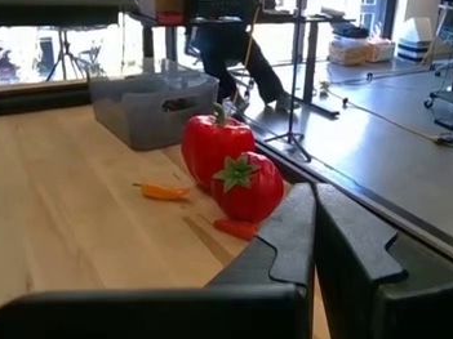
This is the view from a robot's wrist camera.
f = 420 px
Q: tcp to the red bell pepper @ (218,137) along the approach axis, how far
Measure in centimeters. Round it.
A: 32
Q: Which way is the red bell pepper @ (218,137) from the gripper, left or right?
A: left
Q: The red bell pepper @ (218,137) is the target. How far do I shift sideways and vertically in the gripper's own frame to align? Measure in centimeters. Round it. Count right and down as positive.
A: (-8, 11)
